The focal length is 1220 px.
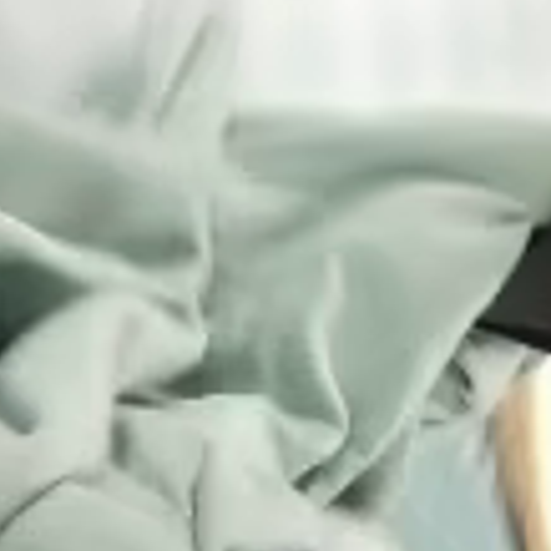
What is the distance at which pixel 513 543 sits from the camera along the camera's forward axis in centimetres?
69.7

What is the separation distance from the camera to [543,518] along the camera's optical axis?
28.15 inches

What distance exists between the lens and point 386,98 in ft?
2.129

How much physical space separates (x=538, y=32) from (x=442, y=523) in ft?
1.097

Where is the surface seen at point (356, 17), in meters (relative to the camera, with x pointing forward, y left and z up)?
(0.633, -0.041, 0.131)

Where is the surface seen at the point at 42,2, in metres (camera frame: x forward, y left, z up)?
(0.467, 0.089, 0.104)

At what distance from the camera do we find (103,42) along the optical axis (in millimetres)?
492

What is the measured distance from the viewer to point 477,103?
728mm

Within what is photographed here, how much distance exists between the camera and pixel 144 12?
0.512 metres

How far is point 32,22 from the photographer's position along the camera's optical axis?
1.519ft

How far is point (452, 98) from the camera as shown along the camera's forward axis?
0.705 m

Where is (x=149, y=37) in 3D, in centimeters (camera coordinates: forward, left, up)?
(51.4, 5.3, 9.9)

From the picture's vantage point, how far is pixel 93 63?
48.7 cm
